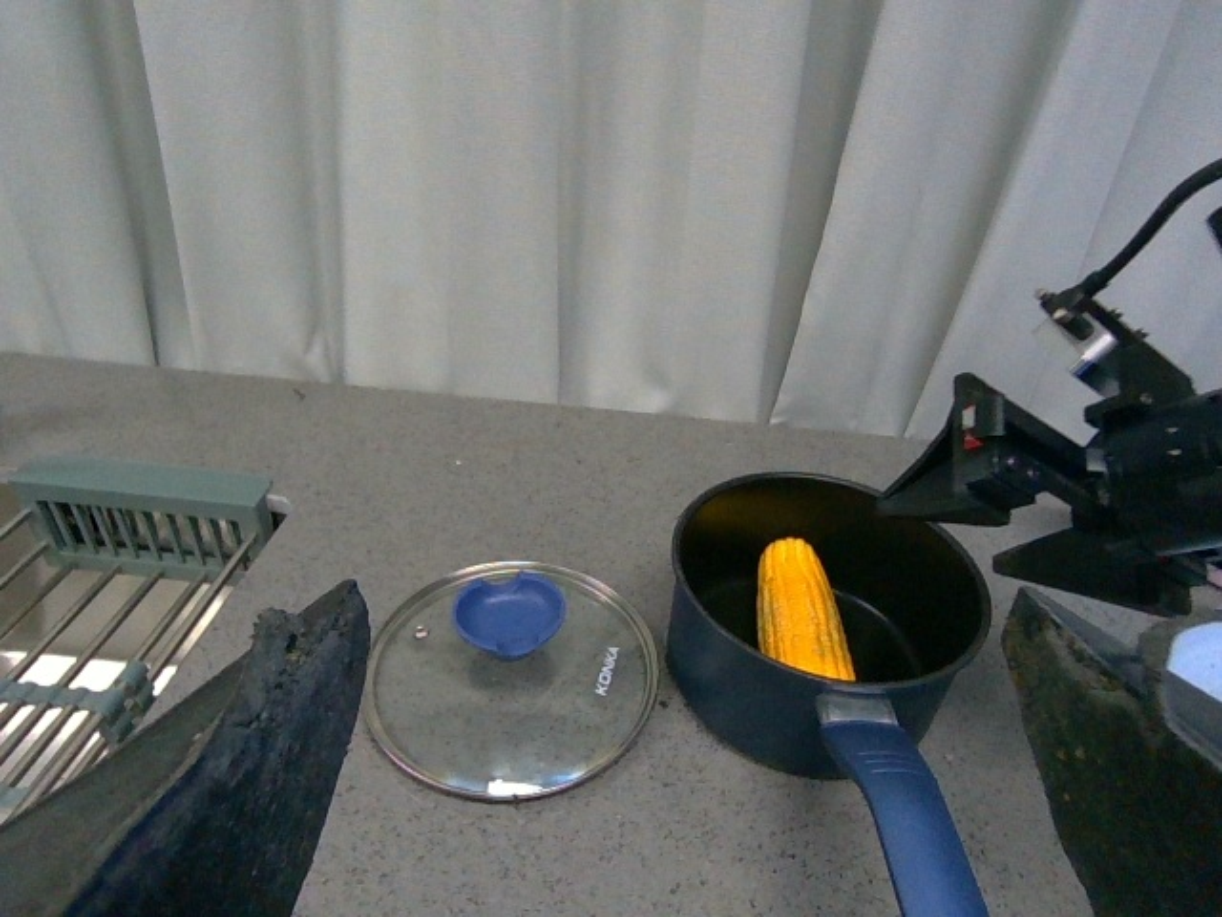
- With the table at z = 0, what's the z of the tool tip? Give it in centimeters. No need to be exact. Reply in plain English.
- The tips are 29 cm up.
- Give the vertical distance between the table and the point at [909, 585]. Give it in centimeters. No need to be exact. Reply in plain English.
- It's 5 cm up.
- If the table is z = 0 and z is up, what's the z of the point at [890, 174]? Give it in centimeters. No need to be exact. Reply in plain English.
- Its height is 23 cm.
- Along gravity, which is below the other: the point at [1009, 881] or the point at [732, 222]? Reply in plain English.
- It's the point at [1009, 881].
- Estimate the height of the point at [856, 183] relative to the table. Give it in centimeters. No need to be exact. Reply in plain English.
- It's 23 cm up.
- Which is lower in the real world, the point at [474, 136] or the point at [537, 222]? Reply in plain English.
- The point at [537, 222] is lower.
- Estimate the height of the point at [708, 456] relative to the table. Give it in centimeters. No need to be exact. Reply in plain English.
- Its height is 0 cm.
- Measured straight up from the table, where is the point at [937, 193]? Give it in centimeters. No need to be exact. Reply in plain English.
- Its height is 22 cm.
